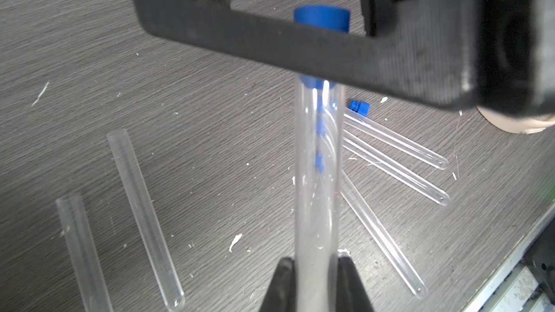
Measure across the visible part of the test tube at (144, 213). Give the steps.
True span ≈ 15.5 cm
Endpoints: (115, 130), (178, 310)
Span in the image = √((178 - 115)² + (310 - 130)²) = 191 px
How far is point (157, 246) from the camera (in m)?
0.222
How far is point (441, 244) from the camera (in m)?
0.279
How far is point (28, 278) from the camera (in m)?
0.200
